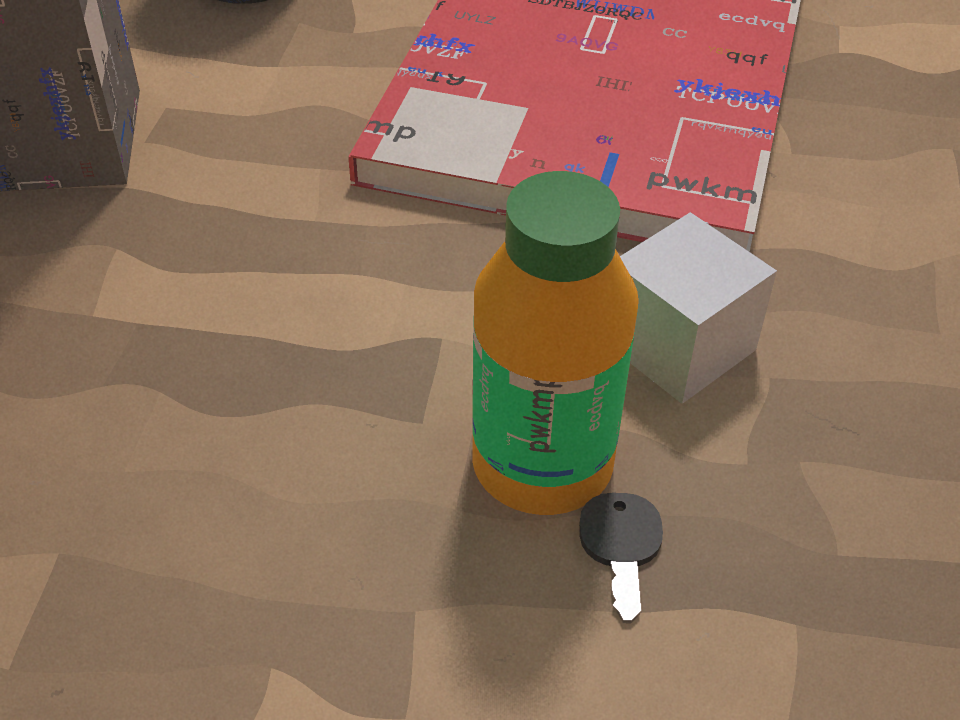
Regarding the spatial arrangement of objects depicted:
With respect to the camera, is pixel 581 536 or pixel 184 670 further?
pixel 581 536

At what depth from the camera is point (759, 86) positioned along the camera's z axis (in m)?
0.515

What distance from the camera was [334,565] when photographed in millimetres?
371

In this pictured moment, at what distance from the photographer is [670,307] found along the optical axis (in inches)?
15.53

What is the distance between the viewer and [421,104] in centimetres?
50.4

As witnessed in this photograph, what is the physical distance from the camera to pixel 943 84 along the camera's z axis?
54.4 centimetres

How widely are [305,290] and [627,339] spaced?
154mm

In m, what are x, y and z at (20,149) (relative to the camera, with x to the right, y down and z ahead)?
(-0.178, -0.082, 0.473)

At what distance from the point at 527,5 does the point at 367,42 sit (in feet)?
0.247

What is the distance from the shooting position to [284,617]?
1.178ft

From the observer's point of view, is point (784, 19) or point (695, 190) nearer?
point (695, 190)

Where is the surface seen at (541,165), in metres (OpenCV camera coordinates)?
(0.024, -0.076, 0.478)

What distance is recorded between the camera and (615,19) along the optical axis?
54.8cm

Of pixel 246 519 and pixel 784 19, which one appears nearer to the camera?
pixel 246 519

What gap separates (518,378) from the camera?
0.340 m

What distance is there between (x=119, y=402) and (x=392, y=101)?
0.572 feet

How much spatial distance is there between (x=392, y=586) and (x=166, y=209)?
0.197m
